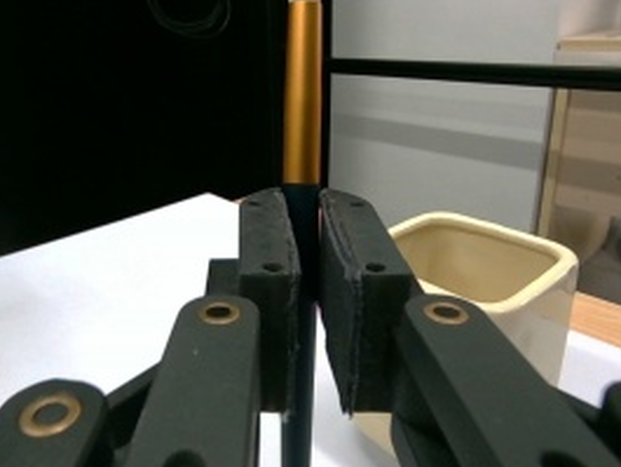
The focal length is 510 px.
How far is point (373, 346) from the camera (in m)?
0.078
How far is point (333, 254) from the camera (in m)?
0.086
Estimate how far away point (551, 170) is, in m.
1.312
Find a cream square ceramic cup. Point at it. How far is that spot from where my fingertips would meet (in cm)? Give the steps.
Where the fingertips would meet: pixel (297, 231), depth ~ 11.2 cm
Cream square ceramic cup: pixel (476, 261), depth ~ 27.0 cm
Ahead = object depth - fingertip depth = 27.0 - 11.2 = 15.8 cm
Right of the fingertips ~ 10.8 cm
Down from the fingertips ~ 2.6 cm
Straight-line distance = sqrt(ahead**2 + right**2 + down**2) = sqrt(15.8**2 + 10.8**2 + 2.6**2) = 19.3 cm
